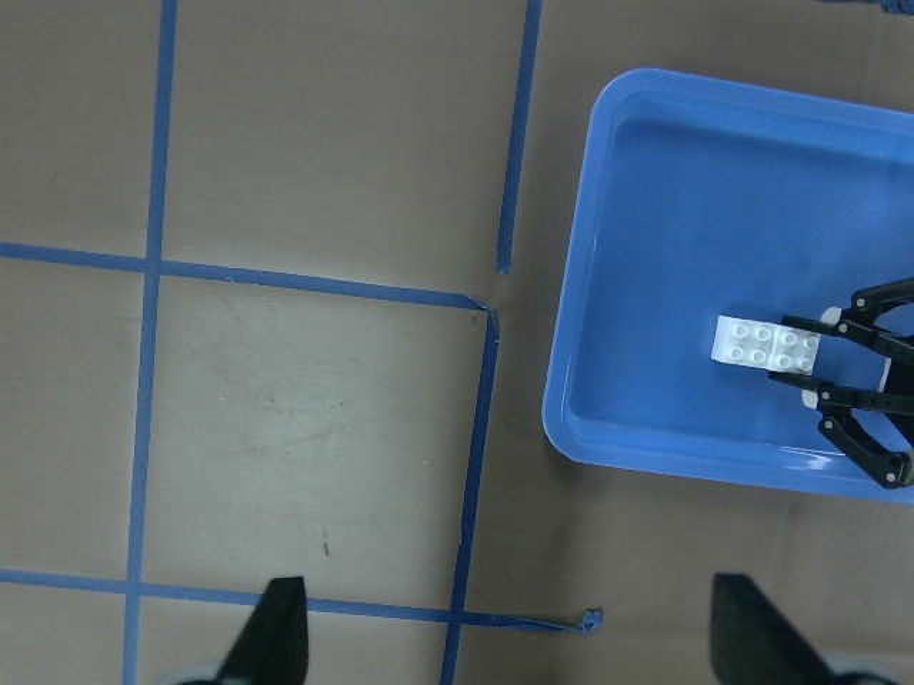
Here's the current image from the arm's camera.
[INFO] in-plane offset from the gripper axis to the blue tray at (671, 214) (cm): right by 13.5, up by 11.4
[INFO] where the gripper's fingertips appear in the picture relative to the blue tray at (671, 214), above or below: below
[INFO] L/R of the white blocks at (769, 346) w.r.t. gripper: right
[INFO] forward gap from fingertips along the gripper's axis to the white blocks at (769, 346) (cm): 31.4
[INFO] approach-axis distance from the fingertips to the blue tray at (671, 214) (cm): 32.7
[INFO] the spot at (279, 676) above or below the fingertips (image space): below
